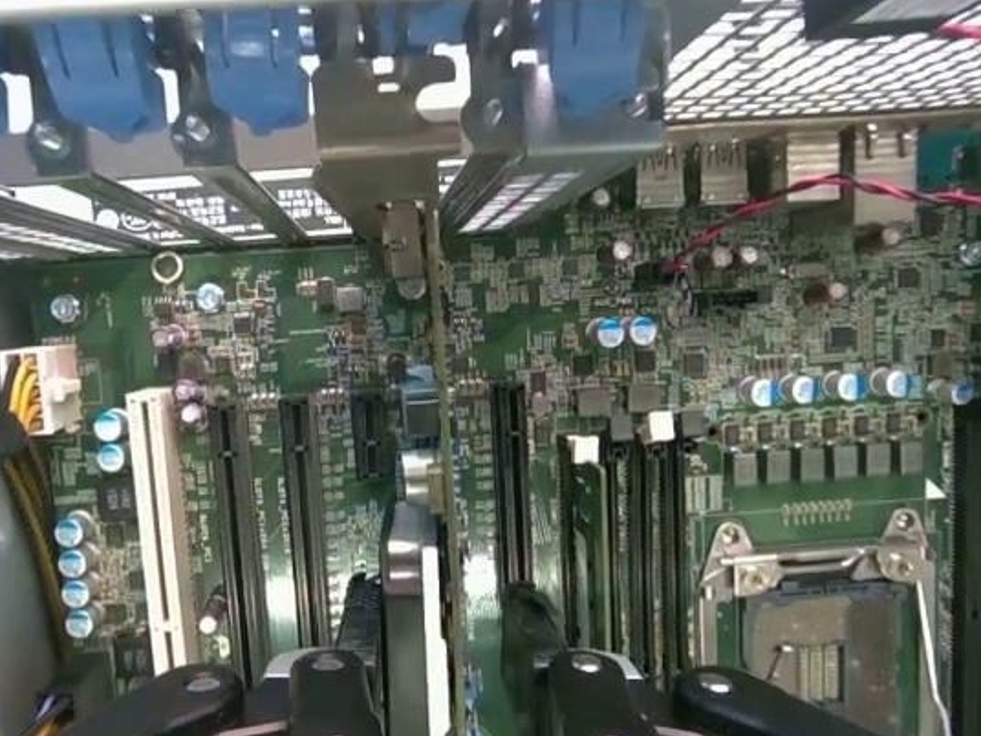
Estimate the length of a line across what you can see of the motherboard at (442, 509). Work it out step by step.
Actual size: about 27.1 cm
Endpoints: (64, 547), (951, 458)
Size in the image = sqrt((951 - 64)^2 + (547 - 458)^2) = 891 px
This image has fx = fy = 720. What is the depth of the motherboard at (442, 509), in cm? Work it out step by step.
Depth = focal length * actual size / size in the image = 720 * 27.1 / 891 = 21.9 cm
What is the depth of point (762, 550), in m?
0.221
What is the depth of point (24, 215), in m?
0.130
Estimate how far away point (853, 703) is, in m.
0.226
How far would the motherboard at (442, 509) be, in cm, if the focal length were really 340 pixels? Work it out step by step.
Depth = focal length * actual size / size in the image = 340 * 27.1 / 891 = 10.3 cm
